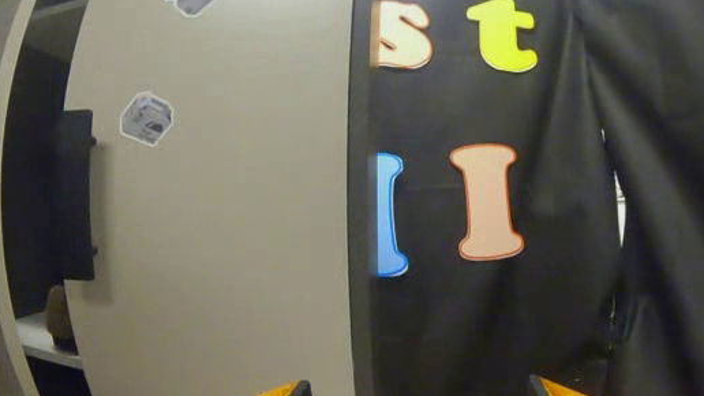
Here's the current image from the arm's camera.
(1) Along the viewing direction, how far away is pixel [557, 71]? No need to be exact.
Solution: 104 centimeters.
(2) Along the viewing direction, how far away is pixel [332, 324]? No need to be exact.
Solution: 34 centimeters.
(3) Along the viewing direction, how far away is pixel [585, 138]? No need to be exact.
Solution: 98 centimeters.
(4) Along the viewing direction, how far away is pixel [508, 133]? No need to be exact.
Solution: 99 centimeters.
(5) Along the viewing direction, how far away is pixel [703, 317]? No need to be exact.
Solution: 61 centimeters.
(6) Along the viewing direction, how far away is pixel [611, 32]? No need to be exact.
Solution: 91 centimeters.
